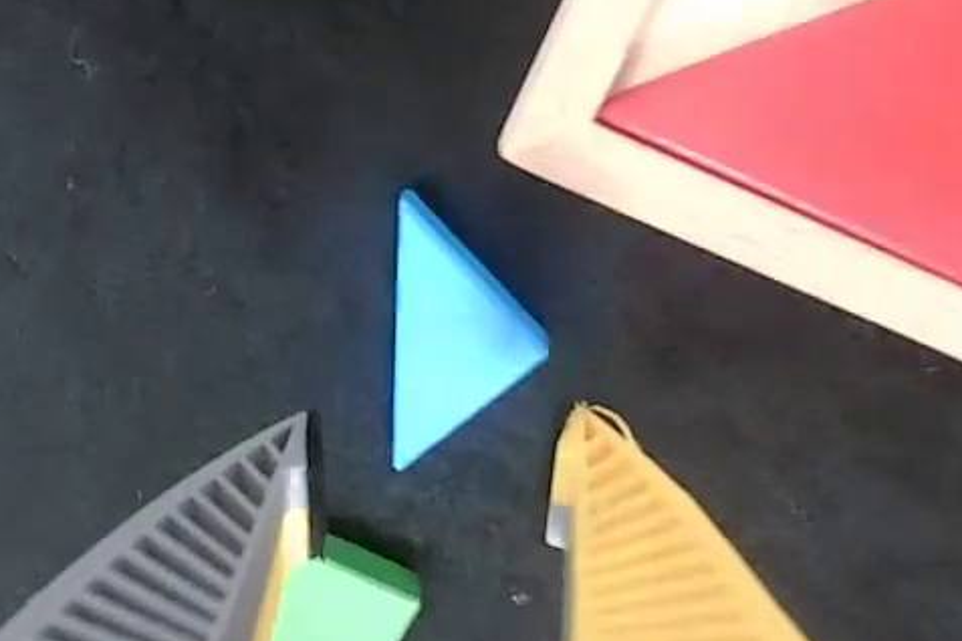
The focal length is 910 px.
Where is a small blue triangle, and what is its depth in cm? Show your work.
Pixel: (464, 337)
Opposite edges: (397, 331), (546, 335)
Span in pixels = √((546 - 397)² + (335 - 331)²) = 149 px
Physical span ≈ 2.4 cm
Depth = focal length · physical span / span in pixels = 910 · 2.4 / 149 = 14.7 cm
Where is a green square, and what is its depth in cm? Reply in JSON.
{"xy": [349, 603], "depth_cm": 16.2}
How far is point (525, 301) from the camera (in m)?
0.15
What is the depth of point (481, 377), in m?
0.15
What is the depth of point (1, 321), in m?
0.16
